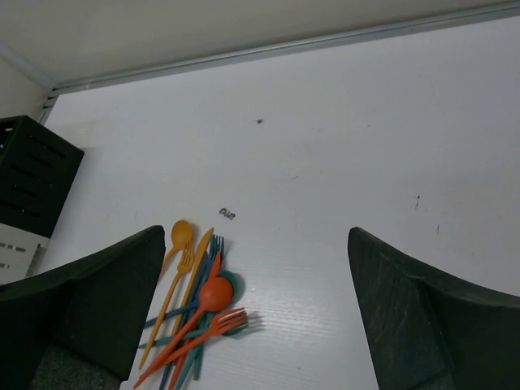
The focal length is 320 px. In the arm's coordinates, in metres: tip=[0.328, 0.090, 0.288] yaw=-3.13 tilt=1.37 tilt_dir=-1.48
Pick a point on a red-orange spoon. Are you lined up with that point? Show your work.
Red-orange spoon: pixel (215, 296)
Spot straight below the gripper: (343, 309)
Offset right in the picture ≈ -0.156 m
Offset up in the picture ≈ 0.020 m
Picture right, in the arm's axes = (cos(yaw), sin(yaw)) = (cos(-3.13), sin(-3.13)) = (-1.000, -0.012)
Picture up, in the arm's axes = (-sin(yaw), cos(yaw)) = (0.012, -1.000)
Move = offset right × picture right + offset up × picture up = -0.156 × (-1.000, -0.012) + 0.020 × (0.012, -1.000) = (0.156, -0.018) m
Target = tip + move = (0.328, 0.090) + (0.156, -0.018) = (0.484, 0.072) m
Length of the move = √(0.156² + (-0.018)²) = 0.157 m
Lined up (within 0.02 m)? 0.157 ≥ 0.02, so no
